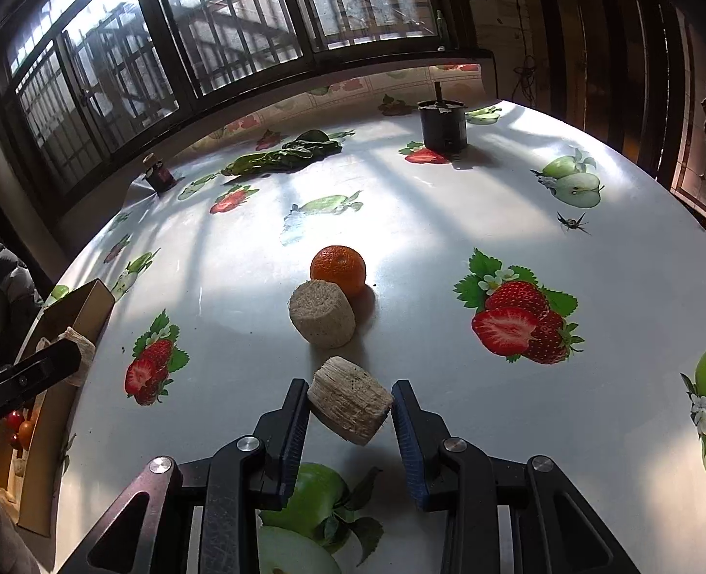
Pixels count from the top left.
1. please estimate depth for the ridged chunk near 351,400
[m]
Looks like 0.100 meters.
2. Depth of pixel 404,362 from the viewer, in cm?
15.1 centimeters.
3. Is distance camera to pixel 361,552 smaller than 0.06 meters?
No.
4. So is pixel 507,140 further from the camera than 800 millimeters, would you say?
No.
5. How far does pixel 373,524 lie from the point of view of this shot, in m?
Roughly 0.097 meters from the viewpoint.
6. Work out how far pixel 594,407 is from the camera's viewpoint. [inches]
Roughly 4.0 inches from the viewpoint.
